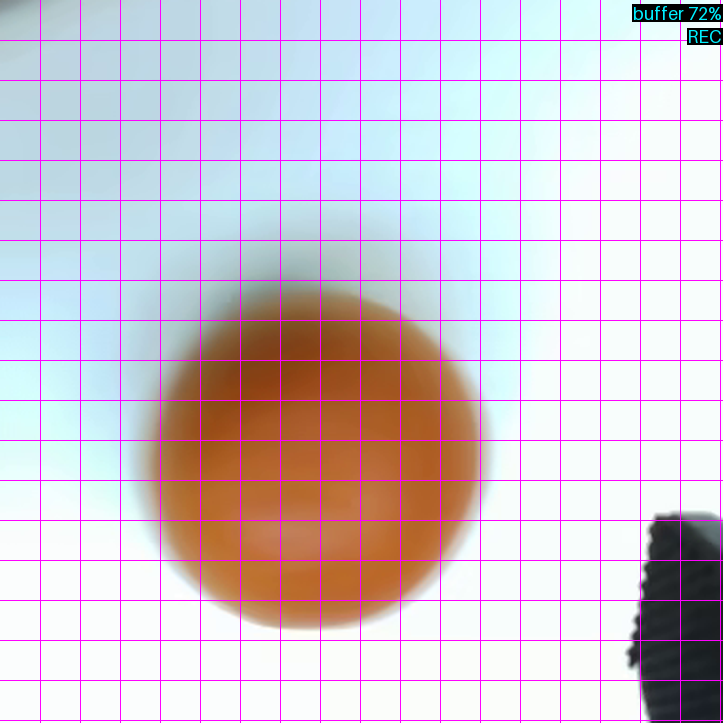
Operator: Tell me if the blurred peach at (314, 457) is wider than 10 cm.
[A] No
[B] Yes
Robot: [A]
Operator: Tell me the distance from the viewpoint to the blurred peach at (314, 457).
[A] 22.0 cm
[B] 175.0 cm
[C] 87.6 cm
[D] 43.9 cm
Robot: [A]
